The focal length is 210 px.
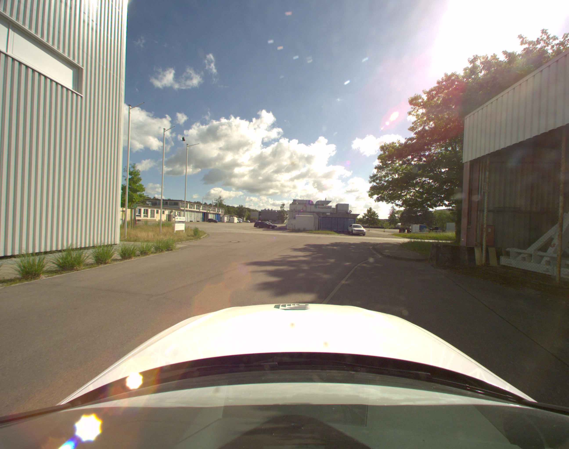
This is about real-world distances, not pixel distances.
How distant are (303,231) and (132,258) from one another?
92.2ft

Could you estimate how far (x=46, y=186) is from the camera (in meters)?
6.78

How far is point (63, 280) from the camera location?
4.70 meters

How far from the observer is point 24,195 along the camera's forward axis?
626 centimetres

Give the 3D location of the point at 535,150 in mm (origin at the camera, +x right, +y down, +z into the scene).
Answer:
(9259, -2703, 7995)

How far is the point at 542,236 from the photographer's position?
261 inches

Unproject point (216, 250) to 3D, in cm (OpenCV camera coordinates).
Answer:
(-339, 124, 998)

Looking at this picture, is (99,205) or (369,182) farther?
(369,182)

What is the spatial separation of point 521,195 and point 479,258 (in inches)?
119

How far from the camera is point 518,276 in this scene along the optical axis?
594 centimetres

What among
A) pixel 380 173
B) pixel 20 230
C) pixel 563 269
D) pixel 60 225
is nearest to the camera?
pixel 563 269

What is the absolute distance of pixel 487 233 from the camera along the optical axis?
7933mm

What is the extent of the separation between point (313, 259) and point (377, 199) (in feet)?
42.9

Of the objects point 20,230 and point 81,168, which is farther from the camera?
point 81,168

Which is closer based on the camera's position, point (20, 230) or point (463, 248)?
point (20, 230)

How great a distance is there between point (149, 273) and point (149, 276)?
365mm

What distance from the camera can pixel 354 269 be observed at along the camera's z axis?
714 centimetres

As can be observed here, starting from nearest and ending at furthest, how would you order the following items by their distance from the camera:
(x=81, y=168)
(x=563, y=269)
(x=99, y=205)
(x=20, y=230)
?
(x=563, y=269) < (x=20, y=230) < (x=81, y=168) < (x=99, y=205)

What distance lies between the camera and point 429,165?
13.6 metres

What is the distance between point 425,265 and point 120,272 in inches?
379

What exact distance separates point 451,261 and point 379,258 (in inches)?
100

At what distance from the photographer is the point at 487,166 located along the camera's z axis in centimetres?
811

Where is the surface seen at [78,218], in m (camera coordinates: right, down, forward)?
(-7.70, -0.17, 7.82)
